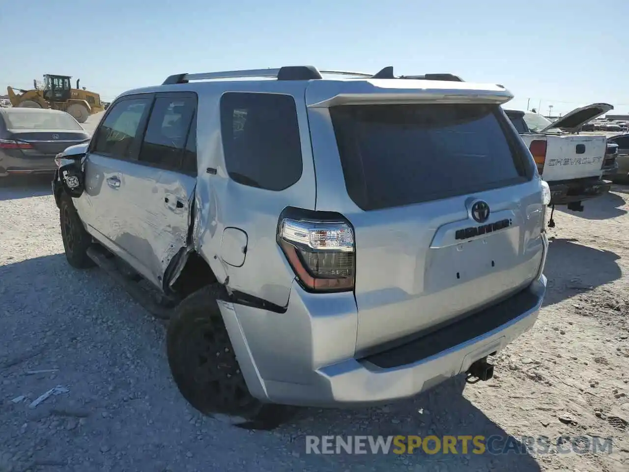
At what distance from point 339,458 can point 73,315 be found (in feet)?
8.85

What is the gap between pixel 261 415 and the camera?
262cm

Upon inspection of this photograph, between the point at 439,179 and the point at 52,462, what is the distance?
2419mm

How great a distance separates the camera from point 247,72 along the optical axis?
2.89 meters

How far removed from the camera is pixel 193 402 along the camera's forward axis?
9.43 ft

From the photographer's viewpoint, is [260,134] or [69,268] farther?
[69,268]

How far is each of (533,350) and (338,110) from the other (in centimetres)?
260

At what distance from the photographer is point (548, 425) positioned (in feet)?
9.45

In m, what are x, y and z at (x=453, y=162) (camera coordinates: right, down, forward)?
(0.71, -0.38, 2.52)

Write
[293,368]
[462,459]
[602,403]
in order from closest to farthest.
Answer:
1. [293,368]
2. [462,459]
3. [602,403]

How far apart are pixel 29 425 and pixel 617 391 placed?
11.9ft

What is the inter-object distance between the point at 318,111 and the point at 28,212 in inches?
288

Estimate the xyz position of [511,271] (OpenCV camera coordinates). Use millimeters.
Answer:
(1076, 192, 2684)

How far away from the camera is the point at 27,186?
1027 cm

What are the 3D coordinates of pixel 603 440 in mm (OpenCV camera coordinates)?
(1618, 1147, 2752)

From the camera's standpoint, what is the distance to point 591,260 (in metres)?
5.95

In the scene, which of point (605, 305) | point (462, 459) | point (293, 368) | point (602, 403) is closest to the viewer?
point (293, 368)

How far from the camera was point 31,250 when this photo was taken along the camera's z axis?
5.90 m

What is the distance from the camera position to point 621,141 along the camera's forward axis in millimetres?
12055

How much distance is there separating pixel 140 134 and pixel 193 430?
2.14m

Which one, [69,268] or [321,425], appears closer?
[321,425]

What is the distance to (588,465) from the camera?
101 inches
